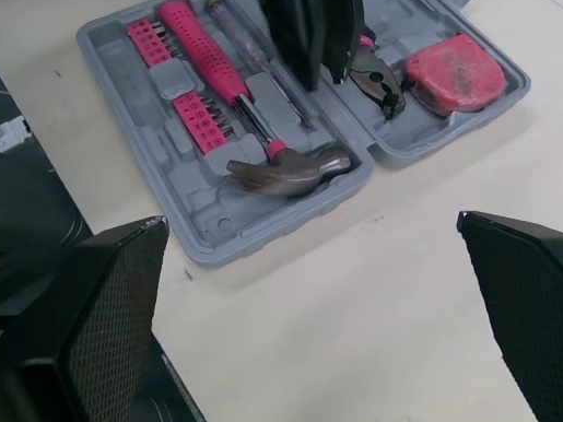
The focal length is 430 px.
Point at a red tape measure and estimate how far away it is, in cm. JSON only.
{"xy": [455, 67], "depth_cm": 28.8}
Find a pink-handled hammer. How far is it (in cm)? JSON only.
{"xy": [214, 62], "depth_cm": 29.2}
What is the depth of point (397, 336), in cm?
22.6
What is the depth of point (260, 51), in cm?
30.4
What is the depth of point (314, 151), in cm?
27.3
